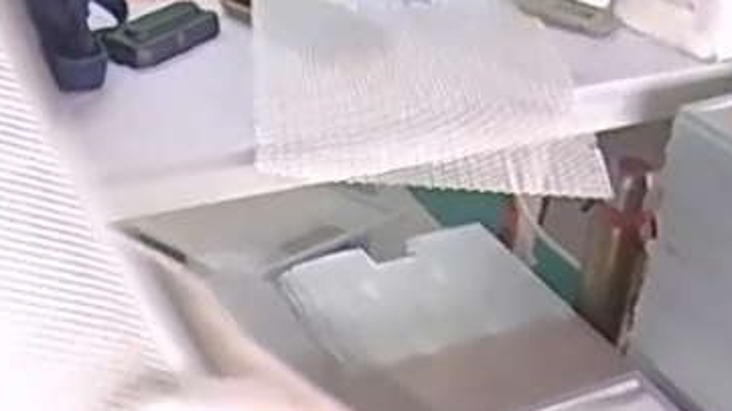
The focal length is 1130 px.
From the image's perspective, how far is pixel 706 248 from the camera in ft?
3.127

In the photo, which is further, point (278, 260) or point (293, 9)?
point (278, 260)

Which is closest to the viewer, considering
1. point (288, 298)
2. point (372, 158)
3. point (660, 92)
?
point (372, 158)

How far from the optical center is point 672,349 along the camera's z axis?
1019mm

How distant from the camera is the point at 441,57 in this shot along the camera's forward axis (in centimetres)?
106.0

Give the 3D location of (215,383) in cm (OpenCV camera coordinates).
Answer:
(-5.0, 6.0, 37.6)

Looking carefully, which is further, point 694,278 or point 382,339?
point 382,339

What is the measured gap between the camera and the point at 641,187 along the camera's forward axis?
1257mm

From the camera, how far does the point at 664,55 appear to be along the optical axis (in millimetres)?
1066

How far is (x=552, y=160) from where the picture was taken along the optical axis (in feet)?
2.917

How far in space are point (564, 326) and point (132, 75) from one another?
61.4 cm

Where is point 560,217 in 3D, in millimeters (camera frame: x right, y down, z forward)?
(246, 15, 1428)

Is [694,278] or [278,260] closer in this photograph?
[694,278]

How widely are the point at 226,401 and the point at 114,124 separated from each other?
60.1 centimetres

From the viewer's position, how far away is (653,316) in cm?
103.5

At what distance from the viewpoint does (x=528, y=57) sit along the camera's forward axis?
39.61 inches

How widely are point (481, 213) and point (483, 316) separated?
16.3 cm

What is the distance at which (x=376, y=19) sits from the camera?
42.53 inches

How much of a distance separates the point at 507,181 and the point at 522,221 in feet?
1.944

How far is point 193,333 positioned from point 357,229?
3.514 feet

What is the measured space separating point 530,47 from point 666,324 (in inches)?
10.94

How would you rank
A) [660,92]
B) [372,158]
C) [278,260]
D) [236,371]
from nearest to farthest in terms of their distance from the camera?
[236,371], [372,158], [660,92], [278,260]

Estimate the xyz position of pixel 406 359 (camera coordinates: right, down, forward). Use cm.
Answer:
(4.7, 18.0, 131.5)
